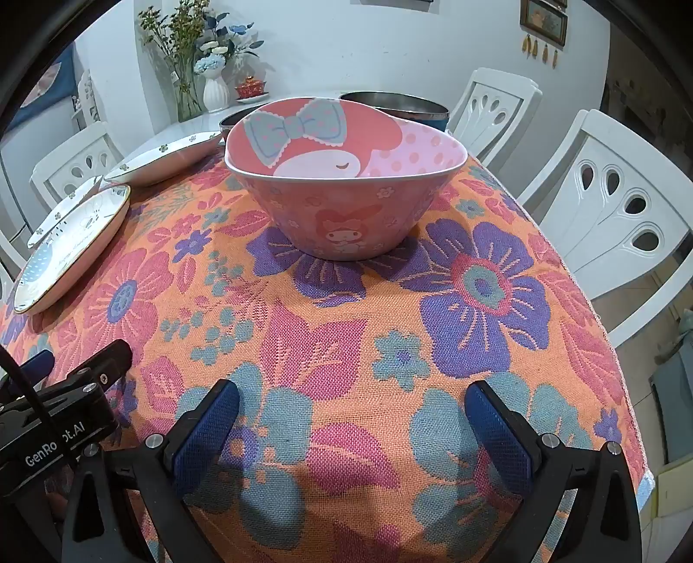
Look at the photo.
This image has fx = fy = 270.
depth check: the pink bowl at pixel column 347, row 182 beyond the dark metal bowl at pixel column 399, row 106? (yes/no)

No

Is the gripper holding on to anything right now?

No, its jaws are open and nothing is between them.

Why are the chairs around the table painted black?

They aren't black; they're white.

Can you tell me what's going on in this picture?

An open black gripper reaches over a dining table with a colourful floral cloth, a pink cartoon-decorated bowl and some dishes, with white chairs around it.

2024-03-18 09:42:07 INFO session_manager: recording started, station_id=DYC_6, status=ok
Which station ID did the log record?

The log recorded the station ID DYC_6.

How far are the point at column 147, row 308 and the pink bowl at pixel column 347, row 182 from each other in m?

0.143m

